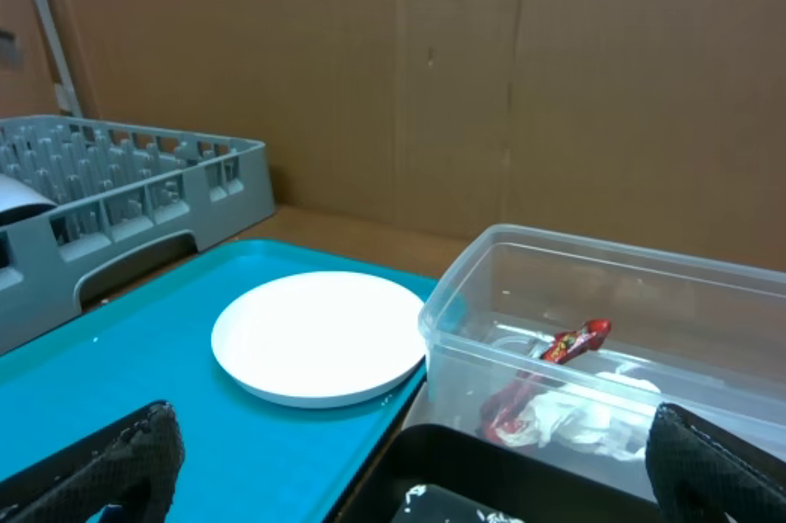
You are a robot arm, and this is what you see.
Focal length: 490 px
I need the offset from my fingertips to the teal tray at pixel (273,455) along my own left/right, up/down and forward/back axes.
Answer:
9.1 cm left, 18.2 cm down, 15.9 cm forward
Is the plate at pixel (317,339) right of the gripper or left of it?
Answer:
left
Does the TCP fall short of the plate at pixel (317,339) after 20 cm along its heading? Answer yes or no.
Answer:
yes
